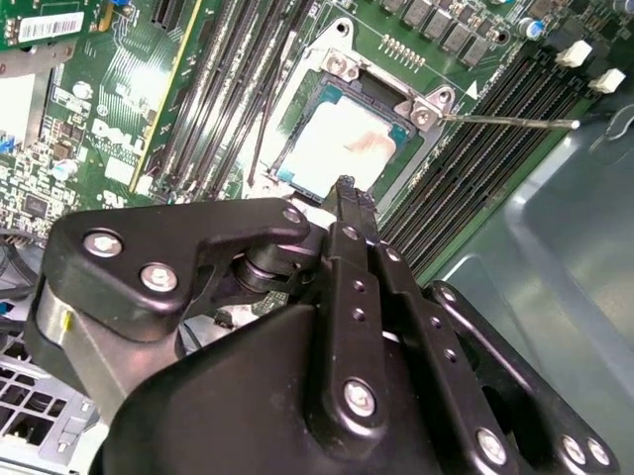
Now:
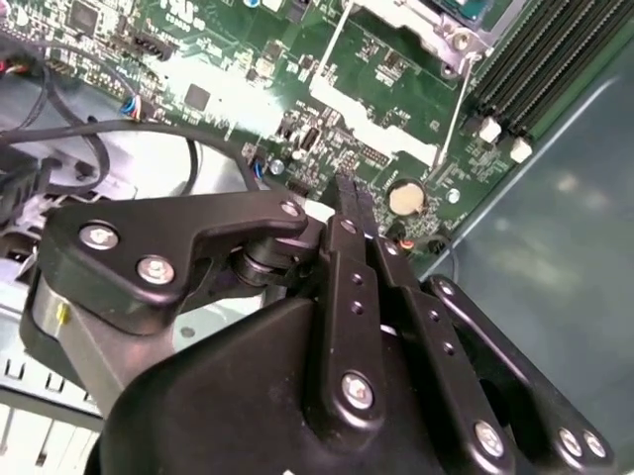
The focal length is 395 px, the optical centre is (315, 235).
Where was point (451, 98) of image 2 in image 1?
hidden
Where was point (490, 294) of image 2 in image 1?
hidden
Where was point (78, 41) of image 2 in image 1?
[33, 220]
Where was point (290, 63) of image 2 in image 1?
hidden
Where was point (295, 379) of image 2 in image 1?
on the gripper
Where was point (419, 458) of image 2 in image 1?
on the gripper
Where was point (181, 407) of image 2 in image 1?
on the gripper
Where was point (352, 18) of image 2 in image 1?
hidden
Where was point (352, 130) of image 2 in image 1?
hidden
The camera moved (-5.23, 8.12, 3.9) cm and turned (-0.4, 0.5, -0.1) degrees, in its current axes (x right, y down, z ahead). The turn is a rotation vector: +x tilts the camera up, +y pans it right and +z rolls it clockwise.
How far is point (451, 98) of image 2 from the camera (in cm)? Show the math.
Same point in image 1: hidden, so can't triangulate
Estimated depth ≈ 19.5 cm
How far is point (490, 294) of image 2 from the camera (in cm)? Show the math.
Same point in image 1: hidden, so can't triangulate
Estimated depth ≈ 21.3 cm
